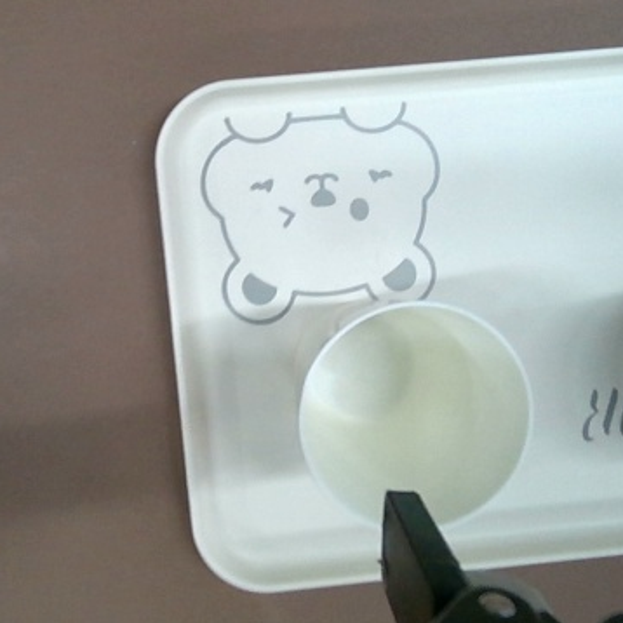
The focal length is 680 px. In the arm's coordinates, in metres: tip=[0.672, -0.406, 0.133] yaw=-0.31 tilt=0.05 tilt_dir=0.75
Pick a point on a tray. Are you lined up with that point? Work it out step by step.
Tray: pixel (569, 195)
Where the gripper would land: (196, 401)
Offset right in the image: about 0.166 m
Offset up in the image: about 0.087 m
Image right, in the arm's axes = (cos(yaw), sin(yaw)) = (cos(-0.31), sin(-0.31)) = (0.952, -0.305)
Image up, in the arm's axes = (-sin(yaw), cos(yaw)) = (0.305, 0.952)
Move = offset right * image right + offset up * image up = 0.166 * (0.952, -0.305) + 0.087 * (0.305, 0.952) = (0.185, 0.032) m
Goal = tip + move = (0.672, -0.406) + (0.185, 0.032) = (0.857, -0.374) m
Distance to move = sqrt(0.185^2 + 0.032^2) = 0.188 m
Lined up (within 0.02 m)? 0.188 >= 0.02, so no
